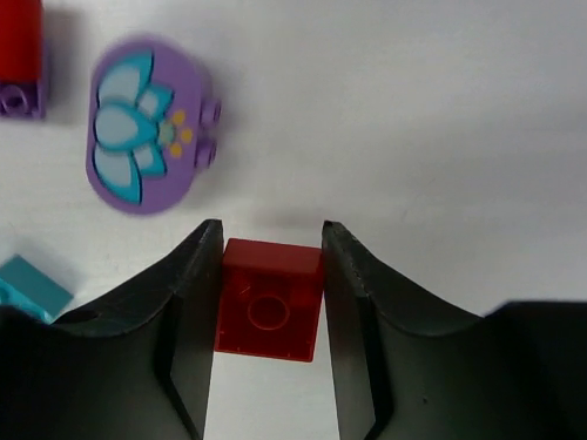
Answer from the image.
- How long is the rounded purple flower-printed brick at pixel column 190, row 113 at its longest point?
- approximately 2.4 in
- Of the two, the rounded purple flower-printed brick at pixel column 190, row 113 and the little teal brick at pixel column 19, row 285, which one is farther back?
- the little teal brick
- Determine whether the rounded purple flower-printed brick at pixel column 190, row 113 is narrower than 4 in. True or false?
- true
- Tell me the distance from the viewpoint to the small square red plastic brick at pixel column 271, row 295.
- approximately 5.5 in
